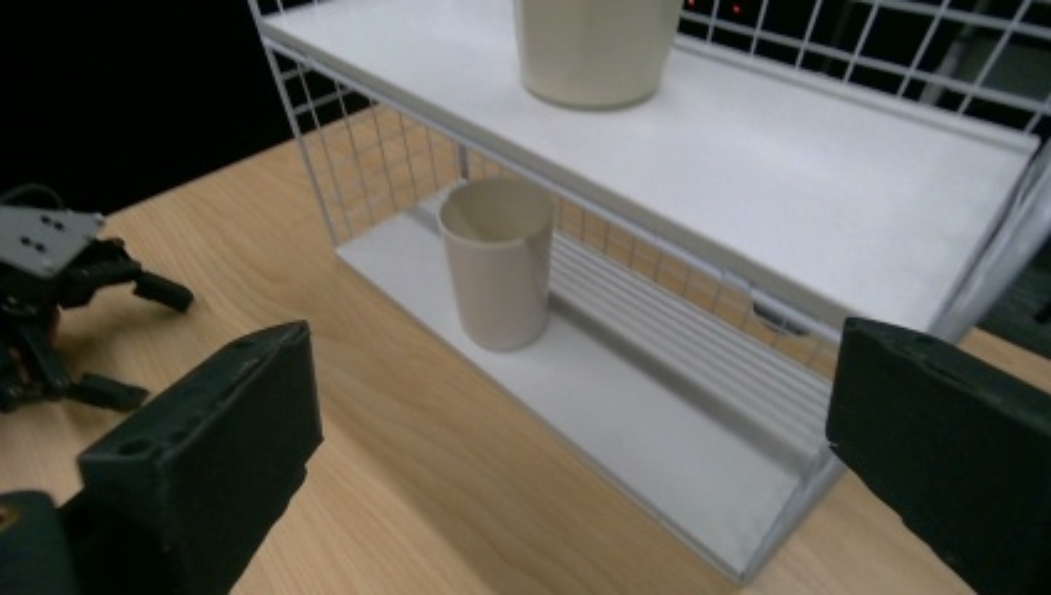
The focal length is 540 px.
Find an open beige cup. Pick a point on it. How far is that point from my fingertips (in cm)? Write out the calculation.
Where the fingertips would meet: pixel (567, 328), depth ≈ 11.2 cm
Open beige cup: pixel (499, 261), depth ≈ 31.8 cm
Forward = object depth - fingertip depth = 31.8 - 11.2 = 20.6 cm
Right of the fingertips ≈ -2.4 cm
Down from the fingertips ≈ -2.7 cm
Distance = √(forward² + right² + down²) = √(20.6² + (-2.4)² + (-2.7)²) = 20.9 cm
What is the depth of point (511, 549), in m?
0.30
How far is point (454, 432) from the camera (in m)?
0.36
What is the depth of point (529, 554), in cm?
30.4
